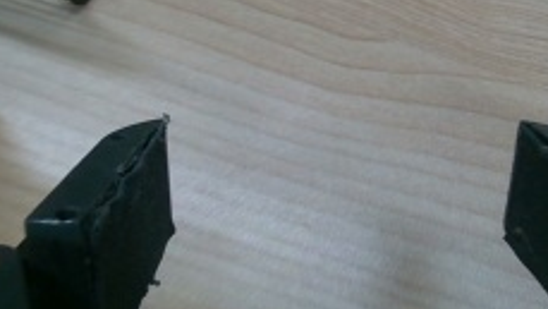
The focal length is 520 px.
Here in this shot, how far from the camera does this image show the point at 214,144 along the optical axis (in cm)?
14.4

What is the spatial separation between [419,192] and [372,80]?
35 mm

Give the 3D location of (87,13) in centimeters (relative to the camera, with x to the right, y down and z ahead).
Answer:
(-5.6, -4.3, 15.7)

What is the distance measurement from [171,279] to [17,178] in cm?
4.9

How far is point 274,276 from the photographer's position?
0.132 meters

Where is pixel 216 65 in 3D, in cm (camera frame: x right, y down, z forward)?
(-1.7, -2.6, 15.2)

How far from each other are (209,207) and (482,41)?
96mm

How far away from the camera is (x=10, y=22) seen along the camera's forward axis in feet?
0.510

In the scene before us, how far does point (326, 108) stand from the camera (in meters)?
0.148

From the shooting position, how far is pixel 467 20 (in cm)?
15.8

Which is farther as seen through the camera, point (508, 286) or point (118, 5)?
point (118, 5)

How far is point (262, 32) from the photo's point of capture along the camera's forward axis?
0.510 ft

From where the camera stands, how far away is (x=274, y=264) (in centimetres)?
13.3

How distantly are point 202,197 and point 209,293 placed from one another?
0.95 inches

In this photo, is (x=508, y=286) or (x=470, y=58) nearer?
(x=508, y=286)

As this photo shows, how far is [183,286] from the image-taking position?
0.132 metres

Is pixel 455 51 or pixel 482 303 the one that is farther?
pixel 455 51

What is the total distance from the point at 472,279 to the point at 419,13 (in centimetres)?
8.0

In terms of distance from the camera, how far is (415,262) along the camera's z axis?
13.4 centimetres

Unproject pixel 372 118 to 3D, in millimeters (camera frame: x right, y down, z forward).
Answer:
(28, -10, 147)

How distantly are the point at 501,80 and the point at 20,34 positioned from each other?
14.3cm
